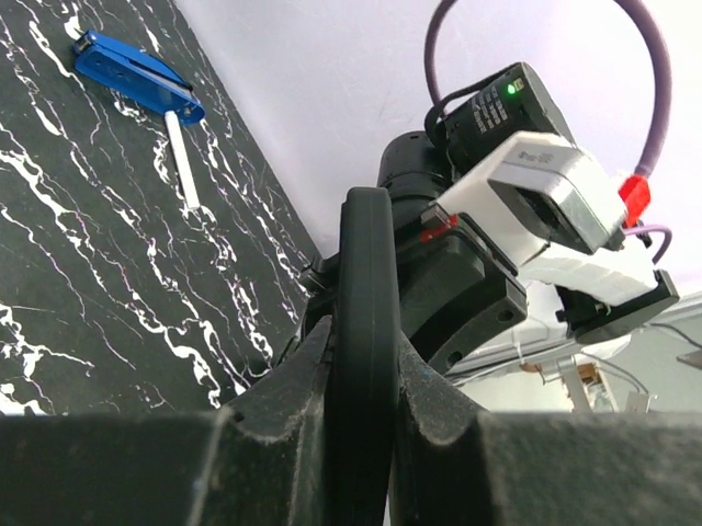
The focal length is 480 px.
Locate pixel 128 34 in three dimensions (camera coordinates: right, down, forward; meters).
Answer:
(-0.259, -0.267, 0.559)

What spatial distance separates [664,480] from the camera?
30 mm

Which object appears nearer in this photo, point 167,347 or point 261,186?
point 167,347

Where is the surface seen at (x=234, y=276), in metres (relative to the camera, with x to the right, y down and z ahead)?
(-0.142, 0.017, 0.582)

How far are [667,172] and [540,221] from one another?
2.120ft

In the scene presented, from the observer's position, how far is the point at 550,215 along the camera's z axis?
0.190 metres

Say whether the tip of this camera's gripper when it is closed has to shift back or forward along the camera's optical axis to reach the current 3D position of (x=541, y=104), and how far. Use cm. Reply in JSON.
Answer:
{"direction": "forward", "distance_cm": 9.1}

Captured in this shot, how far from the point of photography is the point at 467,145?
264 millimetres

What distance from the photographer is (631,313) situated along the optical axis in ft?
1.519

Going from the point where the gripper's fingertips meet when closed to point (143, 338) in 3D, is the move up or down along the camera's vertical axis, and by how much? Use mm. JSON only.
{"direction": "down", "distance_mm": 48}

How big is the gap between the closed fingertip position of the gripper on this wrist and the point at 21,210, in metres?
0.341

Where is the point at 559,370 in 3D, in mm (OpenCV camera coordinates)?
(404, 209, 897)

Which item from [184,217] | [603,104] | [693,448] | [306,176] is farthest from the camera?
[306,176]

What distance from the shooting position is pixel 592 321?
49.4 cm

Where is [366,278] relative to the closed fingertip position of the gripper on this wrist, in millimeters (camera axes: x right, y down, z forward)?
(0, -16, -51)

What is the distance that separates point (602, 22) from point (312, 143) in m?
0.452

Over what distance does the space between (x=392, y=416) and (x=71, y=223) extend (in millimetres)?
415

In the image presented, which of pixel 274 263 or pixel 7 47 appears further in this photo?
pixel 274 263

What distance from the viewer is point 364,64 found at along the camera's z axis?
0.713 metres

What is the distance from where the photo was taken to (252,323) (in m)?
0.580

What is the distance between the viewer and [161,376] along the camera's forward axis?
432 mm

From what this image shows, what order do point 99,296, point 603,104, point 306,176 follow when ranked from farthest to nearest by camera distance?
point 306,176 → point 603,104 → point 99,296

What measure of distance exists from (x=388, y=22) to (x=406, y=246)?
1.873 ft

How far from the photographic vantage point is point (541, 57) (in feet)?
2.168

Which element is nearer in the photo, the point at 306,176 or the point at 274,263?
the point at 274,263

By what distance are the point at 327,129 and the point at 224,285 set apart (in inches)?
13.30

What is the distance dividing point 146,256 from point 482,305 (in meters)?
0.358
